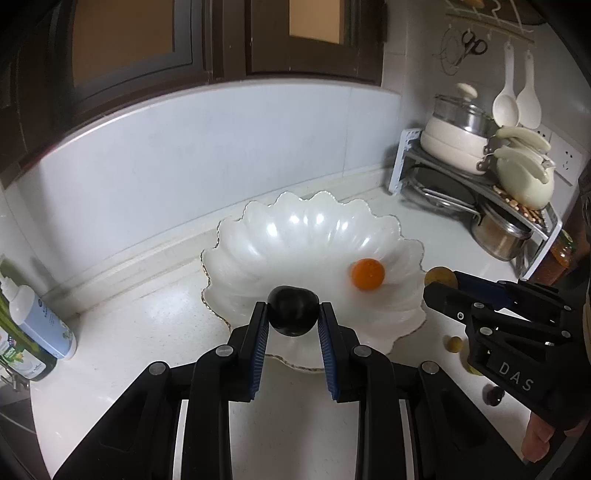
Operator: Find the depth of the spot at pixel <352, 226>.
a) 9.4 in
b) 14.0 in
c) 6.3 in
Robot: b)
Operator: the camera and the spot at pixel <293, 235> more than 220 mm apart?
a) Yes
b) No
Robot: a)
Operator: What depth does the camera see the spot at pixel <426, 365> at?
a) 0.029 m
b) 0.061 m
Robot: b)
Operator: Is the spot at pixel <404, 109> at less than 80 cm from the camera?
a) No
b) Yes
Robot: b)
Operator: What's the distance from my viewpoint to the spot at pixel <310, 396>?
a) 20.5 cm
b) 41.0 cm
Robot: a)
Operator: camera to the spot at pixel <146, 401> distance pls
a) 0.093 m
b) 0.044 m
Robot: b)
